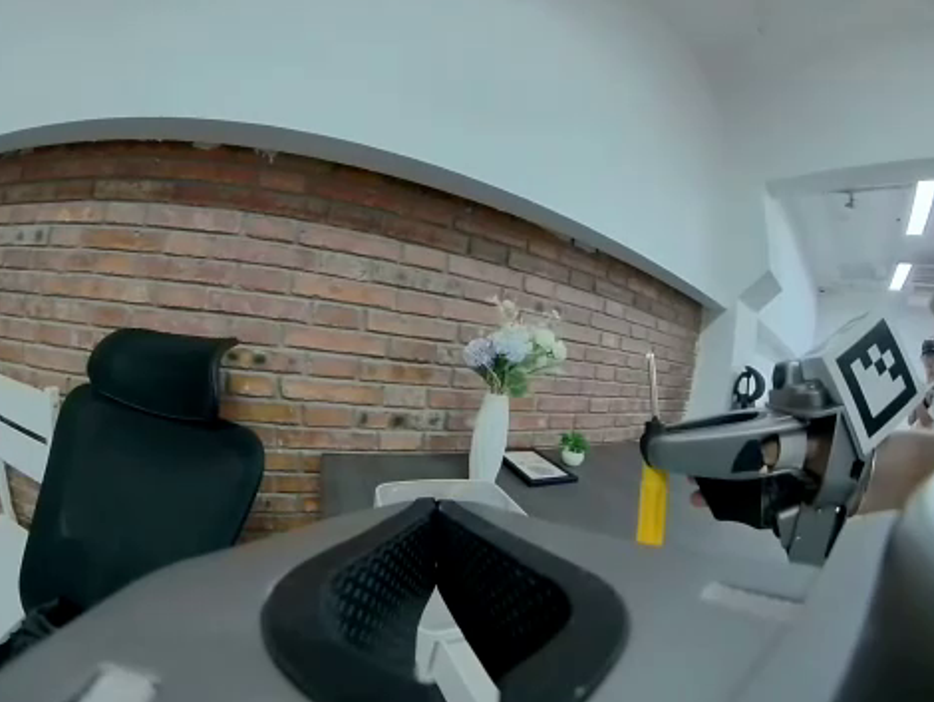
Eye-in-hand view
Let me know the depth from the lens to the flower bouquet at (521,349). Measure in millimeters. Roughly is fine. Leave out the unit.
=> 530
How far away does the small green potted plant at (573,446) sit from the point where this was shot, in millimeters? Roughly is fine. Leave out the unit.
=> 795
